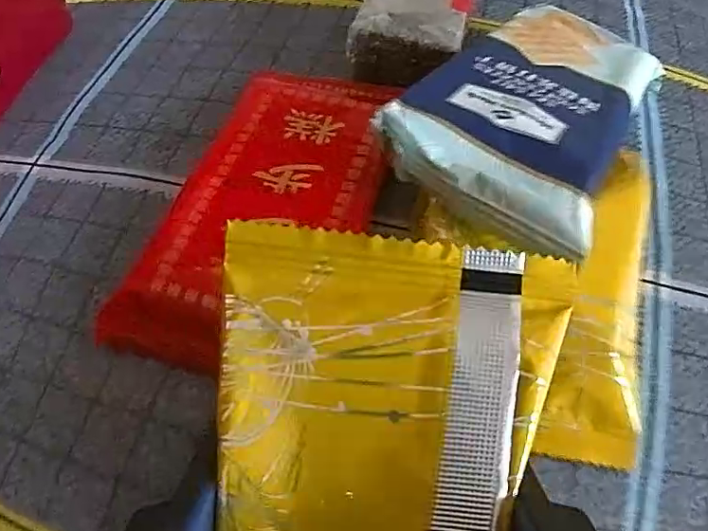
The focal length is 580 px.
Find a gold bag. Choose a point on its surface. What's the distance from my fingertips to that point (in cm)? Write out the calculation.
Where the fingertips would meet: pixel (362, 459), depth ~ 12.9 cm
Gold bag: pixel (345, 333), depth ~ 11.1 cm
Forward = object depth - fingertip depth = 11.1 - 12.9 = -1.8 cm
Right of the fingertips ~ -0.3 cm
Down from the fingertips ~ -3.0 cm
Distance = sqrt(forward**2 + right**2 + down**2) = sqrt((-1.8)**2 + (-0.3)**2 + (-3.0)**2) = 3.5 cm
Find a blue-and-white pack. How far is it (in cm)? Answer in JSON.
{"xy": [513, 132], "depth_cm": 13.4}
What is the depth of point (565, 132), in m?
0.136
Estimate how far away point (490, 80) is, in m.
0.150
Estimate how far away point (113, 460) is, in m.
0.130
